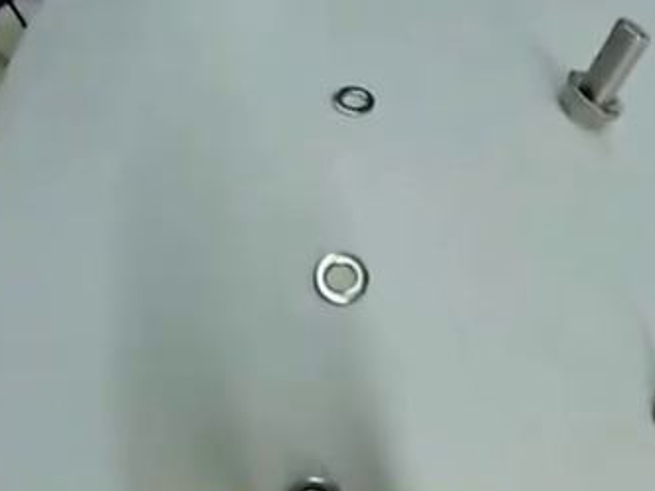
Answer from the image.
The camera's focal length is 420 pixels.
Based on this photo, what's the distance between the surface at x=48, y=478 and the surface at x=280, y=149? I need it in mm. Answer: 156 mm.
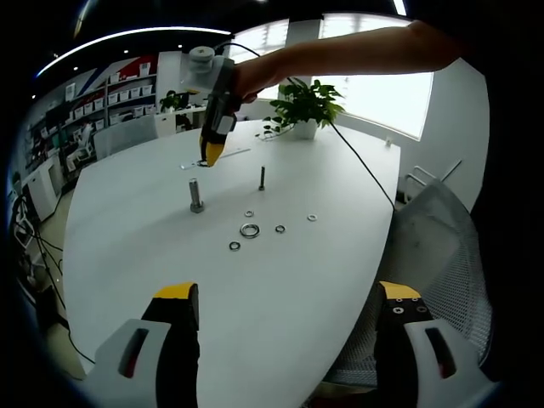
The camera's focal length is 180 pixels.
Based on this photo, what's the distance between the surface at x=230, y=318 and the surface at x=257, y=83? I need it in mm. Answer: 327 mm.
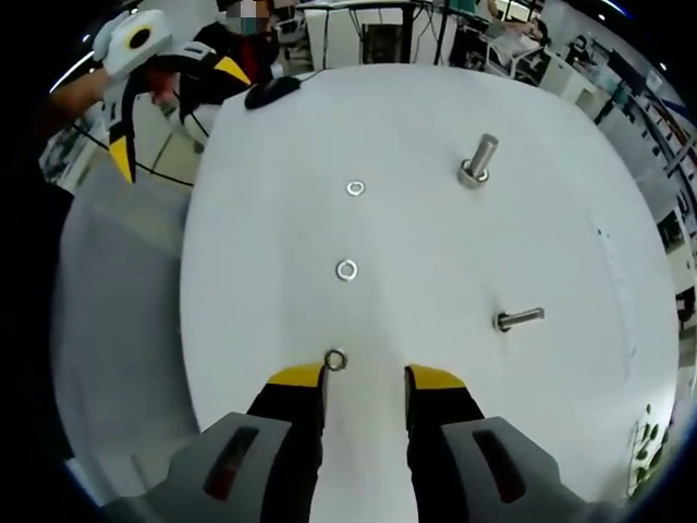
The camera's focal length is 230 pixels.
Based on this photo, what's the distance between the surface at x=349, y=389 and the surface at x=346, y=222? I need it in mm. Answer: 149 mm.
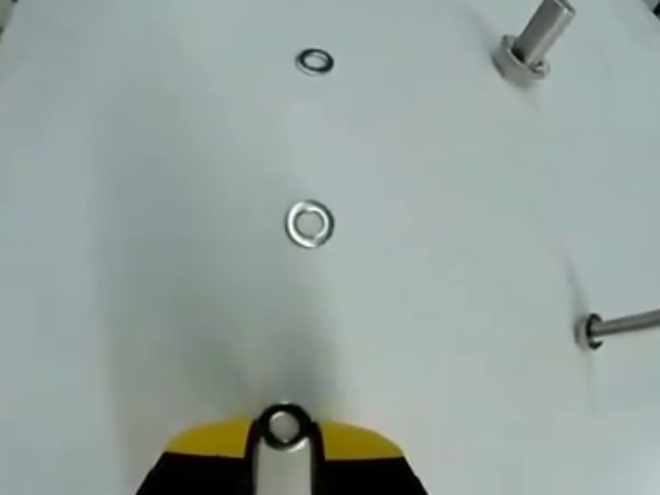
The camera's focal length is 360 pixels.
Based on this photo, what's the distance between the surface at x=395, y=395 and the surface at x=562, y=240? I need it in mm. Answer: 118 mm.
